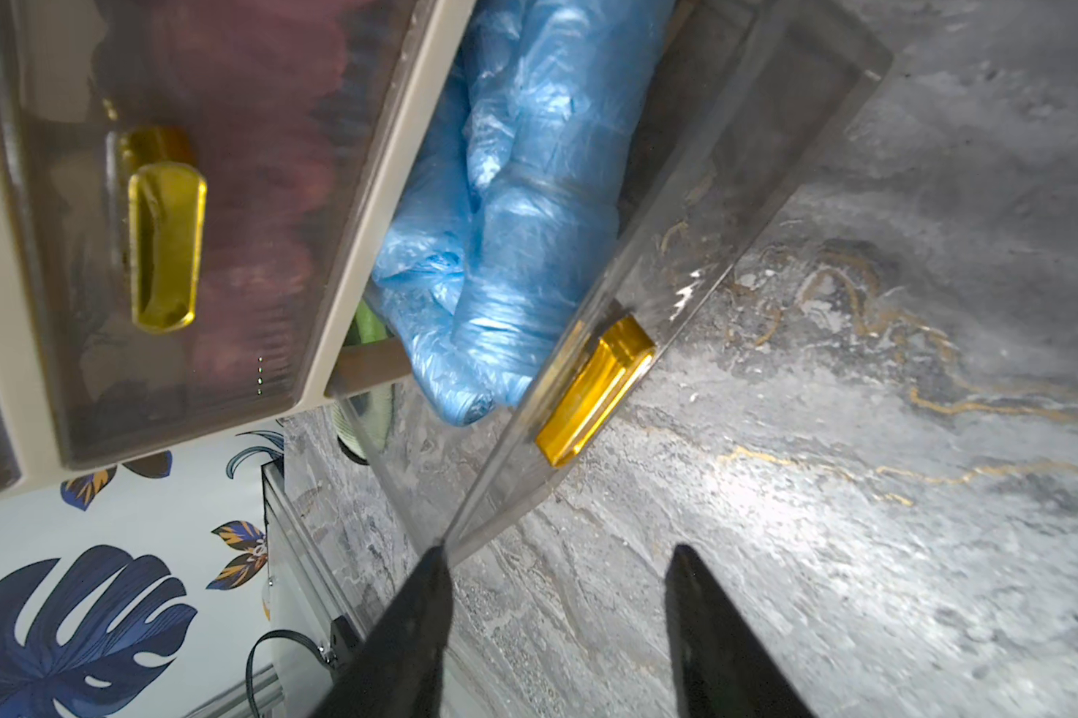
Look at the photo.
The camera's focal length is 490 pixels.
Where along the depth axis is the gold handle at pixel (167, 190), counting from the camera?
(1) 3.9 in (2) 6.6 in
(1) 3.9 in

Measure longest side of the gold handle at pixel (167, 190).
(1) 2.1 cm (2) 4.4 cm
(2) 4.4 cm

